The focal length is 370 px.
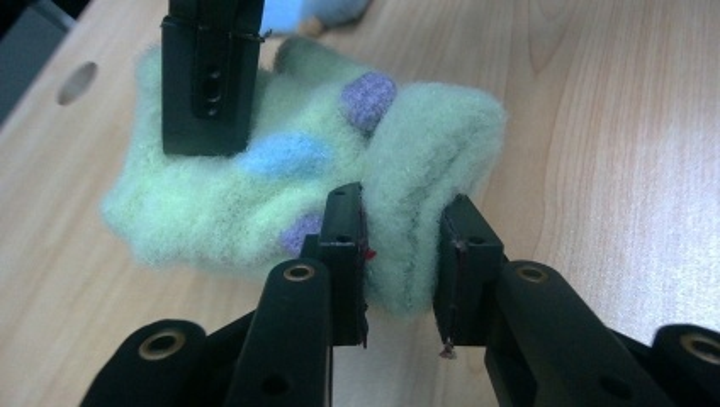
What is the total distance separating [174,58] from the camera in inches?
3.23

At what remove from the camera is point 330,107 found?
0.094 metres

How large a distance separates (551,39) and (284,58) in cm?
12.8

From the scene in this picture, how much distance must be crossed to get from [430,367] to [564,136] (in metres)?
0.102

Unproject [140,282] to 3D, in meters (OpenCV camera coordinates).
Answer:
(-0.121, 0.043, 0.202)

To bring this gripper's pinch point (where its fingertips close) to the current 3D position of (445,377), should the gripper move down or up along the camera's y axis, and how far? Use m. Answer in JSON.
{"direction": "down", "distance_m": 0.053}

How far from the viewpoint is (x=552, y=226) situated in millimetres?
133

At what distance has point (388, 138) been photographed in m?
0.091

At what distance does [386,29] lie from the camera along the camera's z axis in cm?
20.9

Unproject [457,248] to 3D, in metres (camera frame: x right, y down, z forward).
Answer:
(0.019, 0.009, 0.073)

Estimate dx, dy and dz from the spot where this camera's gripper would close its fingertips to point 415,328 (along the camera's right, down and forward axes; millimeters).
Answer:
(11, 39, 24)

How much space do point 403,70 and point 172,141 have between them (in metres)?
0.133

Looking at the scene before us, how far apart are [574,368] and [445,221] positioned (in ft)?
0.125

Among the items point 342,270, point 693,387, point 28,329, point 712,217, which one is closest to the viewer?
point 693,387

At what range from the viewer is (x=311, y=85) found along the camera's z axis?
9.9cm

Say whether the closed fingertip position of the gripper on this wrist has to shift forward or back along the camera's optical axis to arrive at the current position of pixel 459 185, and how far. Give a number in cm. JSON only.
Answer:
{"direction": "back", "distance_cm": 2.7}

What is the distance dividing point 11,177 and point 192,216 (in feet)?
1.134

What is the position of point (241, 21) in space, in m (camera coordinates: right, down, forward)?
(-0.025, -0.038, 0.077)

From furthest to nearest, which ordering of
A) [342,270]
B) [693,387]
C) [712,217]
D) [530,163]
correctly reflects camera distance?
[530,163]
[712,217]
[342,270]
[693,387]

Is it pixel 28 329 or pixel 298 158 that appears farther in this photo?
pixel 28 329

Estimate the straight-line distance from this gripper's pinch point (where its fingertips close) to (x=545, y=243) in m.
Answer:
0.060

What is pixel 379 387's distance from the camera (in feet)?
0.438

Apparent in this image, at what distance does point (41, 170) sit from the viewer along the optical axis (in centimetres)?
30.0

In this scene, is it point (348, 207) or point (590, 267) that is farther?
point (590, 267)

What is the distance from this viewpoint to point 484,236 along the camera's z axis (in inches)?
2.91

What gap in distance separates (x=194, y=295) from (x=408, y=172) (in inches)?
5.77
